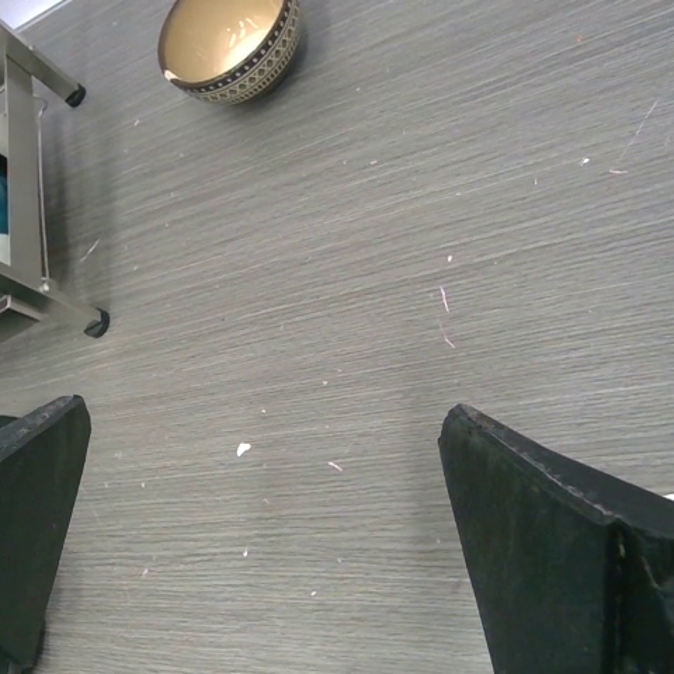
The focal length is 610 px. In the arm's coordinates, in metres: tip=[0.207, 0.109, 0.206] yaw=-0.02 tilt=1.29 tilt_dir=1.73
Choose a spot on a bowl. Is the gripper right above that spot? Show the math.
Bowl: pixel (229, 38)
Where the gripper would land: (465, 498)
Offset right in the picture ≈ -0.110 m
Offset up in the picture ≈ 0.310 m
Picture right, in the arm's axes = (cos(yaw), sin(yaw)) = (cos(-0.02), sin(-0.02)) = (1.000, -0.020)
Picture up, in the arm's axes = (-sin(yaw), cos(yaw)) = (0.020, 1.000)
Move = offset right × picture right + offset up × picture up = -0.110 × (1.000, -0.020) + 0.310 × (0.020, 1.000) = (-0.104, 0.312) m
Target = tip + move = (0.207, 0.109) + (-0.104, 0.312) = (0.103, 0.421) m
Length of the move = √((-0.104)² + 0.312²) = 0.329 m
Lined up (within 0.02 m)? 0.329 ≥ 0.02, so no
